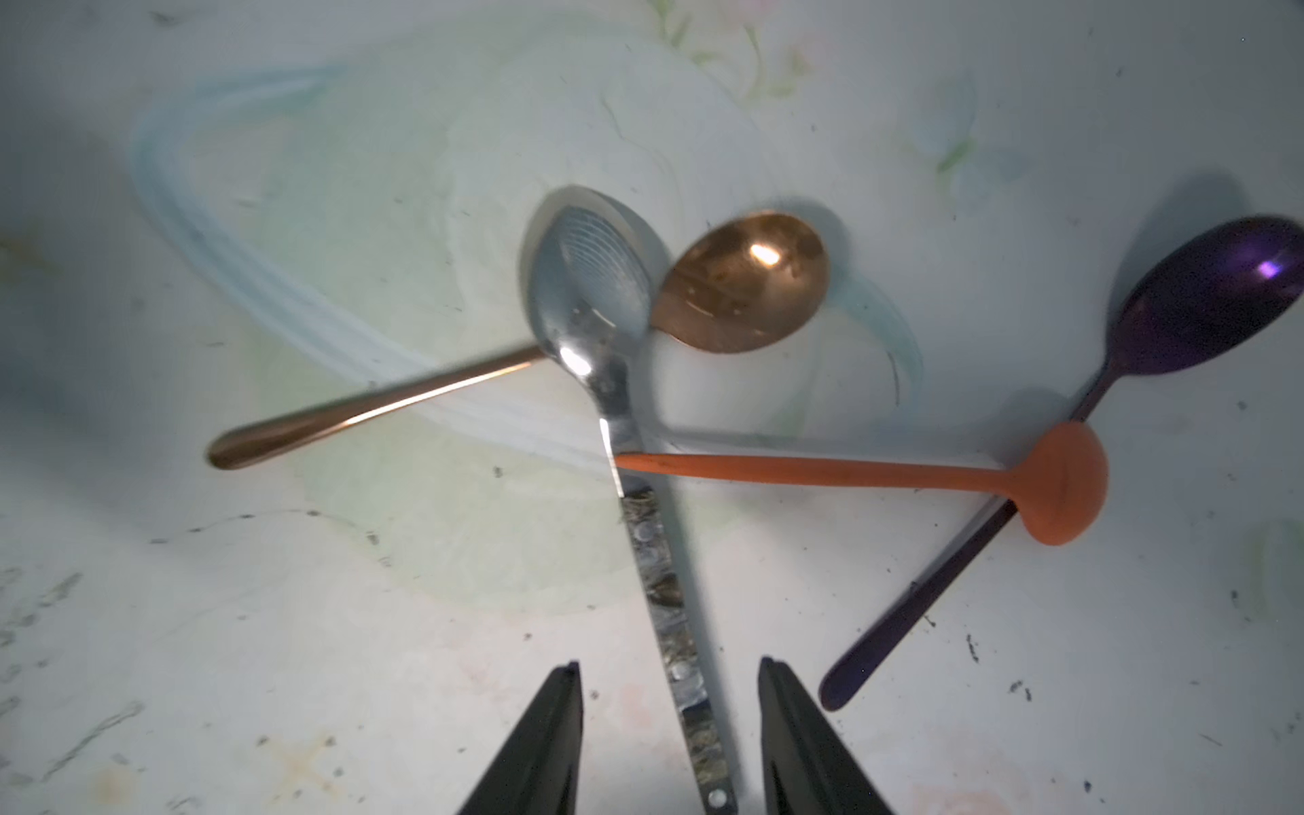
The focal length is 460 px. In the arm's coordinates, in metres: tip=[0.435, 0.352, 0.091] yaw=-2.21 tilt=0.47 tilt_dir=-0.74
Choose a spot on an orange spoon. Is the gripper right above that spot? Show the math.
Orange spoon: pixel (1057, 485)
Going straight down, the gripper lands at: (644, 569)
Error right in the image ~ 0.143 m
Error up in the image ~ 0.029 m
Image right, in the arm's axes = (cos(yaw), sin(yaw)) = (cos(-2.21), sin(-2.21)) = (-0.597, -0.803)
Image up, in the arm's axes = (-sin(yaw), cos(yaw)) = (0.803, -0.597)
Move = error right * image right + error up * image up = 0.143 * (-0.597, -0.803) + 0.029 * (0.803, -0.597) = (-0.062, -0.132) m
Target = tip + move = (0.435, 0.352) + (-0.062, -0.132) = (0.373, 0.220) m
Distance to move = sqrt((-0.062)**2 + (-0.132)**2) = 0.146 m
Lined up (within 0.02 m)? 0.146 >= 0.02, so no
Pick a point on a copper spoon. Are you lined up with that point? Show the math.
Copper spoon: pixel (744, 286)
Going straight down, the gripper lands at: (644, 569)
Error right in the image ~ 0.032 m
Error up in the image ~ 0.090 m
Image right, in the arm's axes = (cos(yaw), sin(yaw)) = (cos(-2.21), sin(-2.21)) = (-0.597, -0.803)
Image up, in the arm's axes = (-sin(yaw), cos(yaw)) = (0.803, -0.597)
Move = error right * image right + error up * image up = 0.032 * (-0.597, -0.803) + 0.090 * (0.803, -0.597) = (0.053, -0.079) m
Target = tip + move = (0.435, 0.352) + (0.053, -0.079) = (0.488, 0.273) m
Distance to move = sqrt(0.053**2 + (-0.079)**2) = 0.095 m
Lined up (within 0.02 m)? 0.095 >= 0.02, so no
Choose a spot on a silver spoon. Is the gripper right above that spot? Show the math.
Silver spoon: pixel (586, 276)
Going straight down, the gripper lands at: (644, 569)
Error right in the image ~ -0.020 m
Error up in the image ~ 0.096 m
Image right, in the arm's axes = (cos(yaw), sin(yaw)) = (cos(-2.21), sin(-2.21)) = (-0.597, -0.803)
Image up, in the arm's axes = (-sin(yaw), cos(yaw)) = (0.803, -0.597)
Move = error right * image right + error up * image up = -0.020 * (-0.597, -0.803) + 0.096 * (0.803, -0.597) = (0.089, -0.041) m
Target = tip + move = (0.435, 0.352) + (0.089, -0.041) = (0.524, 0.311) m
Distance to move = sqrt(0.089**2 + (-0.041)**2) = 0.098 m
Lined up (within 0.02 m)? 0.098 >= 0.02, so no
